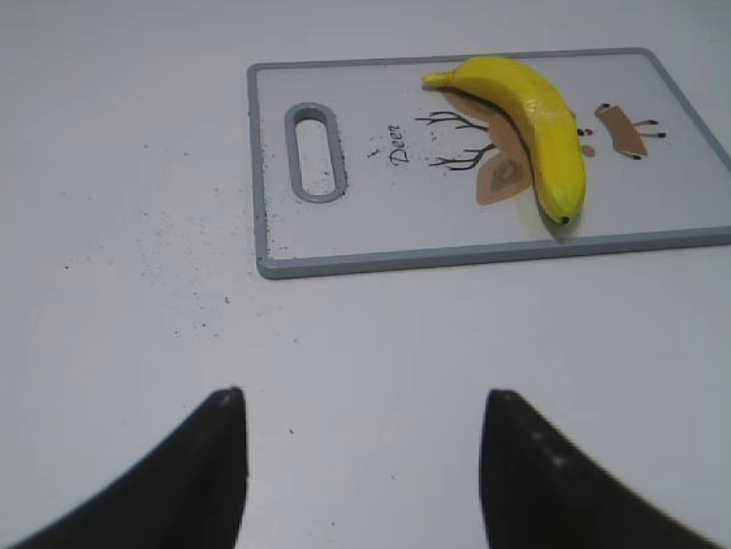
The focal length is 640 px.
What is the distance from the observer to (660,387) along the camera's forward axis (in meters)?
0.38

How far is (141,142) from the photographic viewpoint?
19.47 inches

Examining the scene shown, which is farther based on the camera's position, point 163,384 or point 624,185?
point 624,185

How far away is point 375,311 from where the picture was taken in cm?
40.3

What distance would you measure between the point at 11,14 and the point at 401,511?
1.892 ft

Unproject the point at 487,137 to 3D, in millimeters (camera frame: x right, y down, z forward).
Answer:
(95, -107, 501)

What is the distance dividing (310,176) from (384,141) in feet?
0.22

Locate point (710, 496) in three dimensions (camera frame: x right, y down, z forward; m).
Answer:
(0.178, 0.114, 0.337)

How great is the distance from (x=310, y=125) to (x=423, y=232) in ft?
0.46

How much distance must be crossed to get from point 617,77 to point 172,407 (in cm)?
45.0

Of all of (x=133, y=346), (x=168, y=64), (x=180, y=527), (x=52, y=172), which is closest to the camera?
(x=180, y=527)

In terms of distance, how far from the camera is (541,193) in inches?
17.42

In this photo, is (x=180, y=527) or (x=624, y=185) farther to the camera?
(x=624, y=185)

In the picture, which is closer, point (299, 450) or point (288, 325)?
point (299, 450)

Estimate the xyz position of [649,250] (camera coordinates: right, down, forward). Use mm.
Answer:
(194, -17, 444)

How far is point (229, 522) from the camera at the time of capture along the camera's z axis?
0.11m

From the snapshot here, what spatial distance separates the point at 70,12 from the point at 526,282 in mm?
497

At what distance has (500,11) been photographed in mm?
619

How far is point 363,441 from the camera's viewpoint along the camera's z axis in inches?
13.76

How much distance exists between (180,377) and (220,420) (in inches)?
11.18

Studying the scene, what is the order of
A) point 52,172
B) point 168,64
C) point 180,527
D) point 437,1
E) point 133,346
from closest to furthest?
1. point 180,527
2. point 133,346
3. point 52,172
4. point 168,64
5. point 437,1

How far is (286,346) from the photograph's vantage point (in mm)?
385

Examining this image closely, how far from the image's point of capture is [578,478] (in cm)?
8.7
